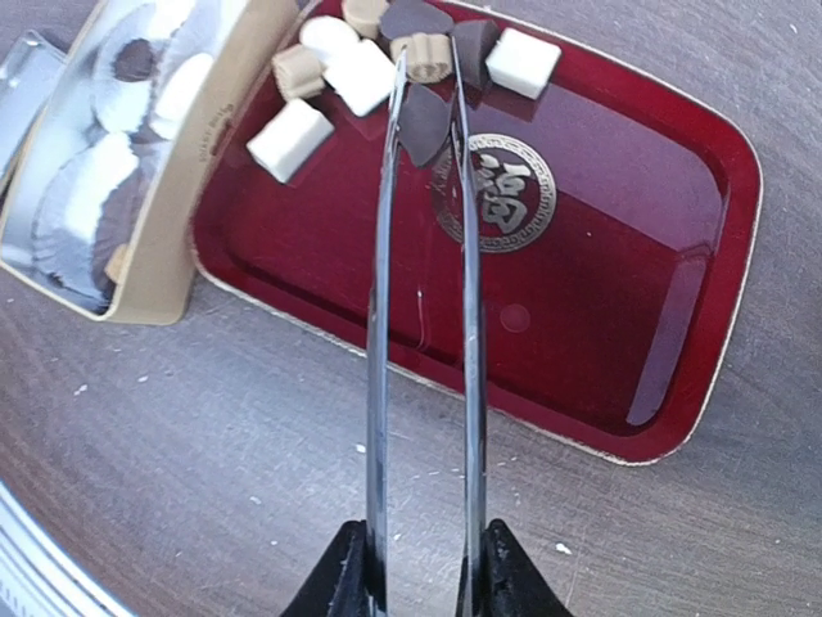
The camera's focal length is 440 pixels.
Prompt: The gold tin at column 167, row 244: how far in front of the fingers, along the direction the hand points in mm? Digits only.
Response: 100

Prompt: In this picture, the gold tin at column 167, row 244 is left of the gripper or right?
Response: left

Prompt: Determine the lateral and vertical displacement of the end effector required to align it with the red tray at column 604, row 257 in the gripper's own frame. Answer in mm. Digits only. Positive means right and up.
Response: (+80, +35)

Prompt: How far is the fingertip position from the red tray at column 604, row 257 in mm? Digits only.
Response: 140

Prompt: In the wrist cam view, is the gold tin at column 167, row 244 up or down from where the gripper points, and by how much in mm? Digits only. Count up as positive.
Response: +44

